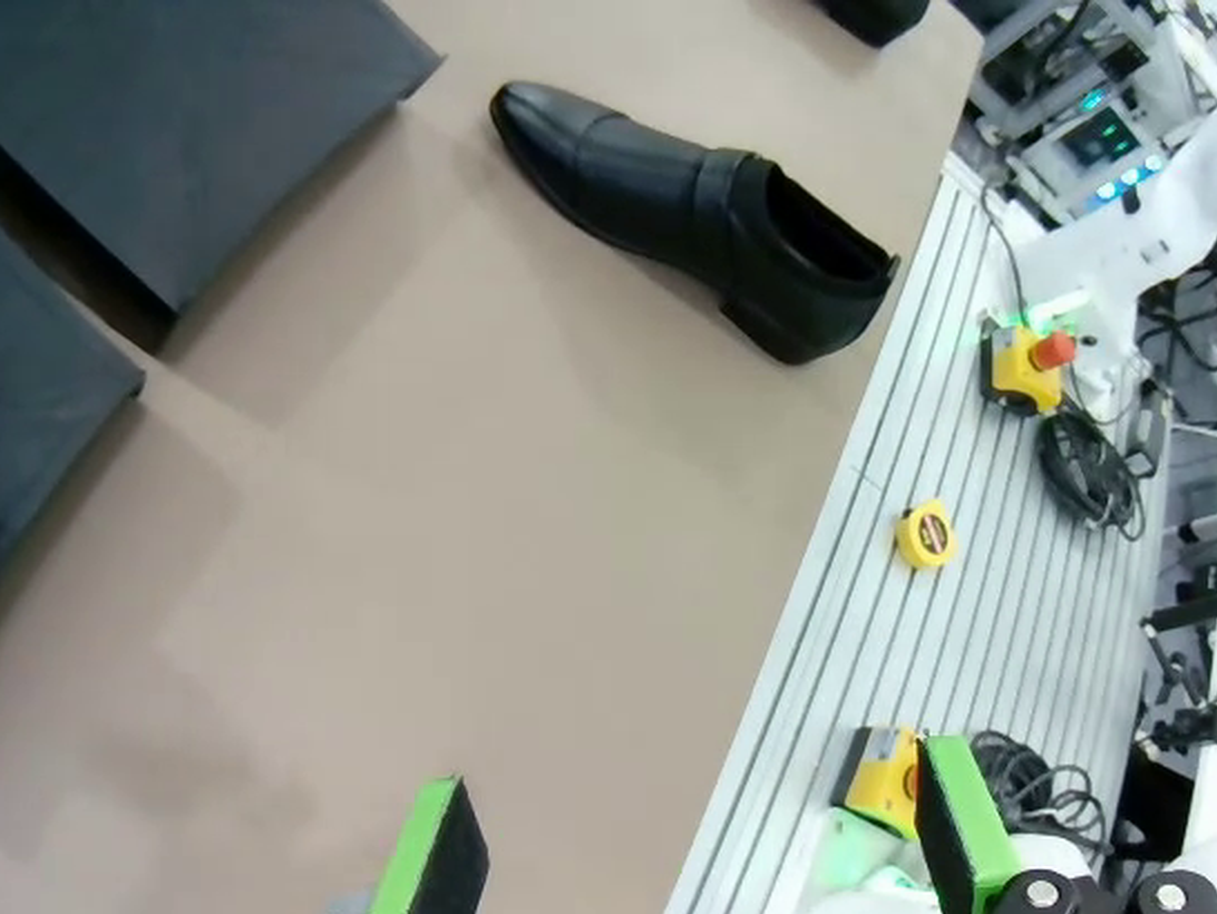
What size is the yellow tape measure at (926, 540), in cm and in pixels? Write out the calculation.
Real size ≈ 6.5 cm
Opposite edges: (926, 500), (926, 569)
Size in the image = 569 − 500 = 69 px
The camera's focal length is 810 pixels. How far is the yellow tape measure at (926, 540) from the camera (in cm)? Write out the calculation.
Depth = focal length × real size / size in the image = 810 × 6.5 / 69 = 76.3 cm
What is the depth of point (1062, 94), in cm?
217.6
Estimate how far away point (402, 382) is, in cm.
40.1
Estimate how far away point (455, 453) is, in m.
0.408
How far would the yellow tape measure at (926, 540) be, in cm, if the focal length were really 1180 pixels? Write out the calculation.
Depth = focal length × real size / size in the image = 1180 × 6.5 / 69 = 111.2 cm
